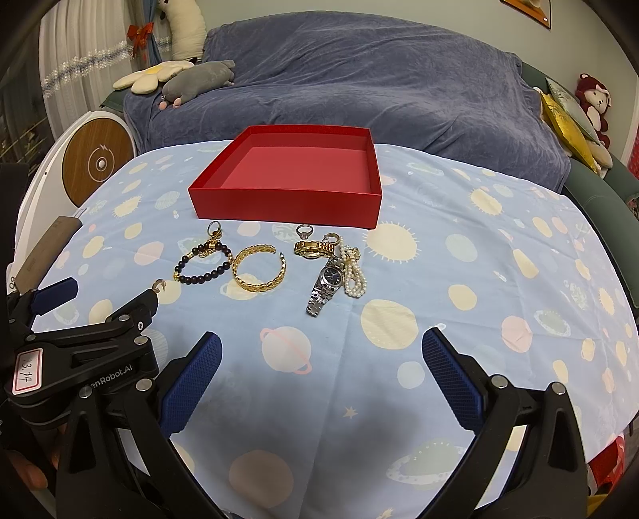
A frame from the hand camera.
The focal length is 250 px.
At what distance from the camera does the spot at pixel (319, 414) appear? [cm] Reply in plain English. That's 15.9 cm.
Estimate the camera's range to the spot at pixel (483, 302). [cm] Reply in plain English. 22.1 cm from the camera.
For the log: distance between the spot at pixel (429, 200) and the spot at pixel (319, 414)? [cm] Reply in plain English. ~31.7 cm
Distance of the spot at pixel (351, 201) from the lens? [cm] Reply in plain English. Approximately 26.8 cm.
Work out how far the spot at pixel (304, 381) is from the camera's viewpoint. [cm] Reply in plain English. It's about 17.7 cm away.
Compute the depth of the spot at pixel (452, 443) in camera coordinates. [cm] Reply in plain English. Roughly 13.3 cm from the viewpoint.
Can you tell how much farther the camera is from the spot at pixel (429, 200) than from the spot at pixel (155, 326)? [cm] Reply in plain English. by 13.3 cm
